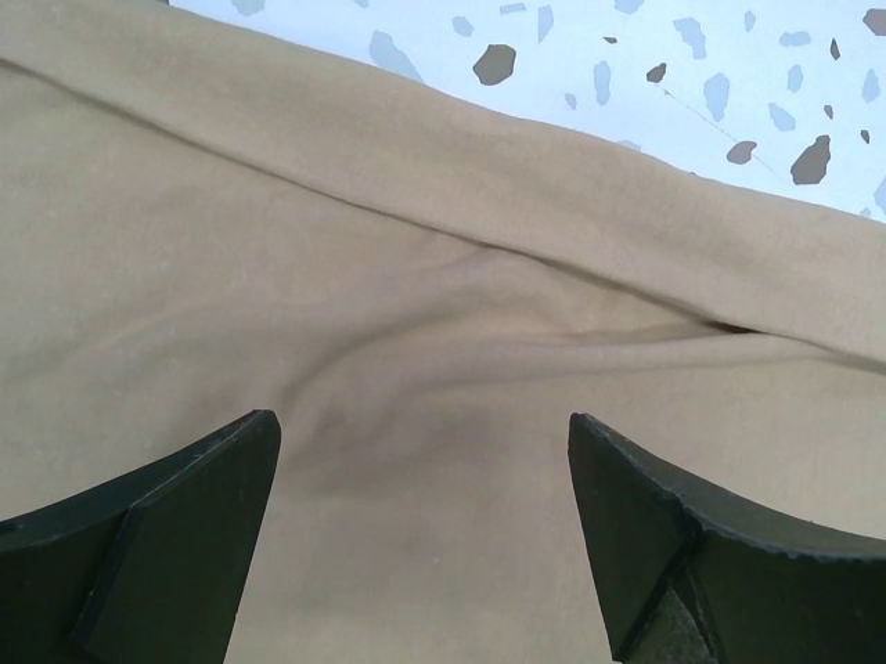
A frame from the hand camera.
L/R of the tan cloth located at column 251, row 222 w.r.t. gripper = Left
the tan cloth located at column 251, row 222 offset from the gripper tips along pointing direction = 86 mm
